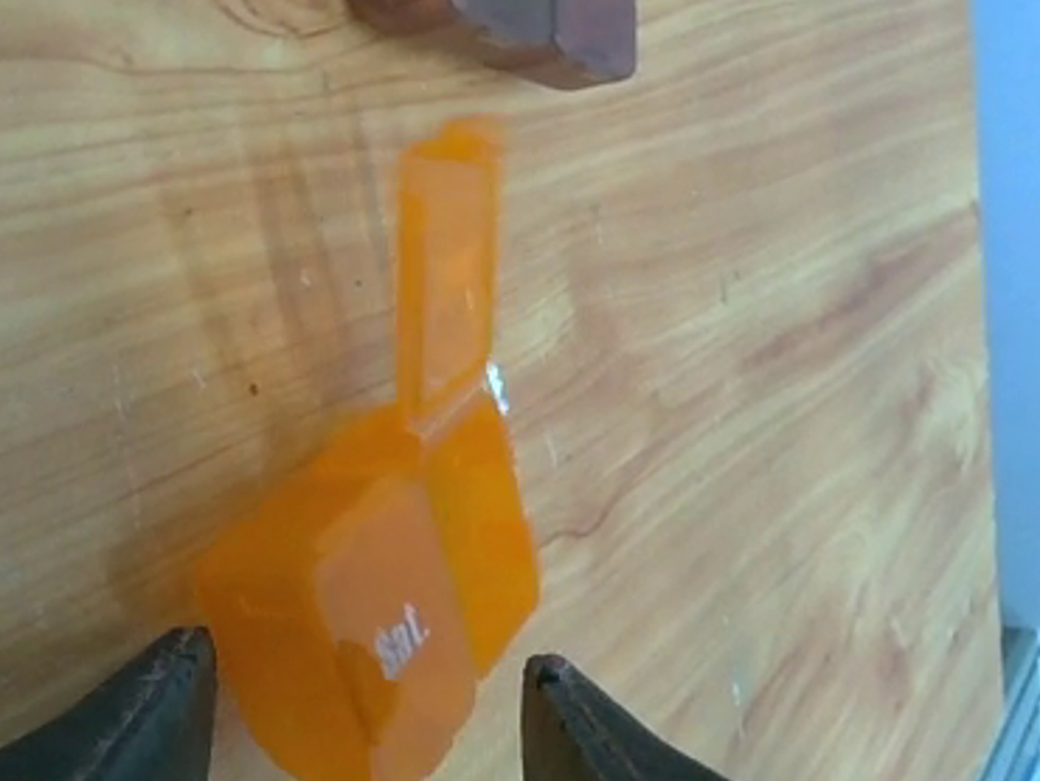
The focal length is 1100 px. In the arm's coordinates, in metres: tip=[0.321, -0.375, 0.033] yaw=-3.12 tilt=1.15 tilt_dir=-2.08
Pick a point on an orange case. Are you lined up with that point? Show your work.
Orange case: at (361, 605)
Going straight down, the gripper lands at: (363, 669)
Error right in the picture ≈ -0.009 m
Error up in the picture ≈ 0.009 m
Picture right, in the arm's axes = (cos(yaw), sin(yaw)) = (cos(-3.12), sin(-3.12)) = (-1.000, -0.022)
Picture up, in the arm's axes = (-sin(yaw), cos(yaw)) = (0.022, -1.000)
Move = error right * picture right + error up * picture up = -0.009 * (-1.000, -0.022) + 0.009 * (0.022, -1.000) = (0.009, -0.009) m
New position = tip + move = (0.321, -0.375) + (0.009, -0.009) = (0.330, -0.384) m
Distance to move = sqrt(0.009^2 + (-0.009)^2) = 0.013 m
Lined up (within 0.02 m)? 0.013 < 0.02, so yes
